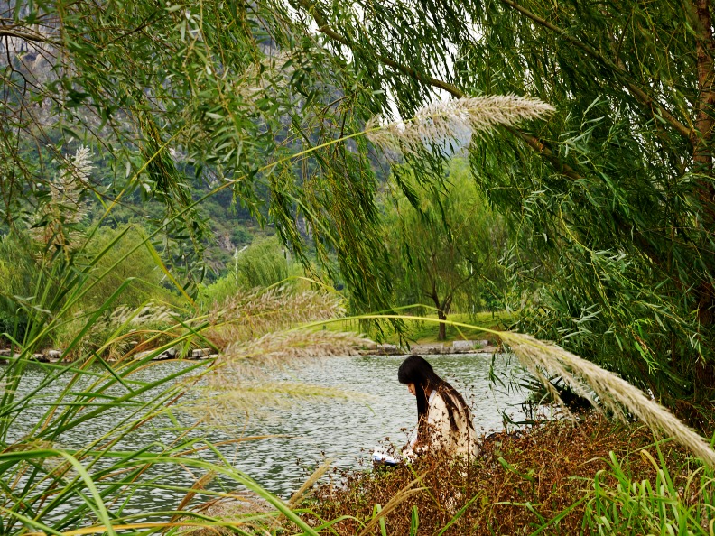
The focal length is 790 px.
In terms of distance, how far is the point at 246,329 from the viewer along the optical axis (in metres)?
1.85

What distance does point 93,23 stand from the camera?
3061mm

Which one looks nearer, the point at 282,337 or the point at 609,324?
the point at 282,337

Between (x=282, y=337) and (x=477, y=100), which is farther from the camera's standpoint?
(x=477, y=100)

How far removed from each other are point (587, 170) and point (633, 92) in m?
0.59

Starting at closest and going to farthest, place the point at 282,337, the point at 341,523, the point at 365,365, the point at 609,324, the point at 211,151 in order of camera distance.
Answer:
the point at 282,337 → the point at 211,151 → the point at 341,523 → the point at 609,324 → the point at 365,365

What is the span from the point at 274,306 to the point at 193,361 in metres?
0.29

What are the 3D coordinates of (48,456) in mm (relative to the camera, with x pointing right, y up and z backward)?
(-545, -332, -1414)

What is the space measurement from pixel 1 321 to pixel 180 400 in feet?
91.1

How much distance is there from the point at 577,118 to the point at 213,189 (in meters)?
2.74

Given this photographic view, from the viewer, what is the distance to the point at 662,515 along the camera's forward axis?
2535 mm

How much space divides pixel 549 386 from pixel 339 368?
826 inches

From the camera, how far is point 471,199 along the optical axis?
72.2 feet

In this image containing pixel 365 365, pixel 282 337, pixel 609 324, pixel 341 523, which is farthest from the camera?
pixel 365 365

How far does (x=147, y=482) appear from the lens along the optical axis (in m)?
1.95

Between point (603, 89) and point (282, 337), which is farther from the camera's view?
point (603, 89)

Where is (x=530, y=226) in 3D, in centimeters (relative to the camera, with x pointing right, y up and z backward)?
(97, 23, -441)

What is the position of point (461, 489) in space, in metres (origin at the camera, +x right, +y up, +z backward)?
(0.45, -0.95, -3.38)

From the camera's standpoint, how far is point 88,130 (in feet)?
10.5

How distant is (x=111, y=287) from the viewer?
28485 millimetres

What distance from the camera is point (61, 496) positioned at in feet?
5.62

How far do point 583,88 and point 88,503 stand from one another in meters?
3.71

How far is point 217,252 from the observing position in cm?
6262
